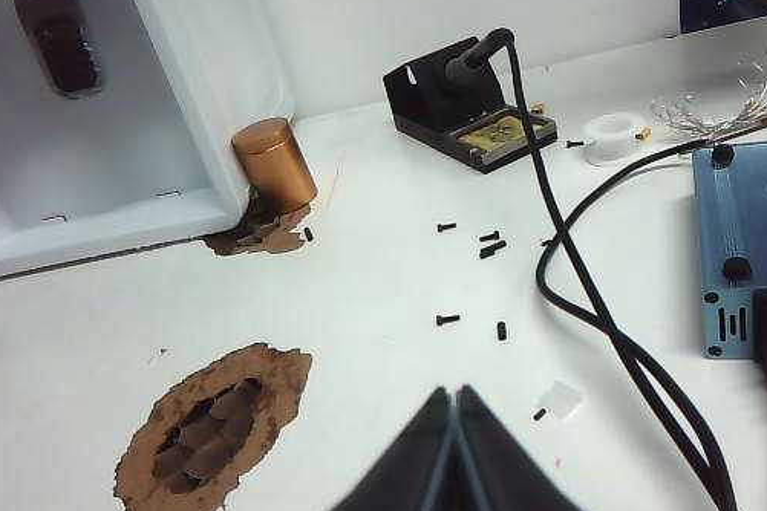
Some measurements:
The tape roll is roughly 0.040 m across.
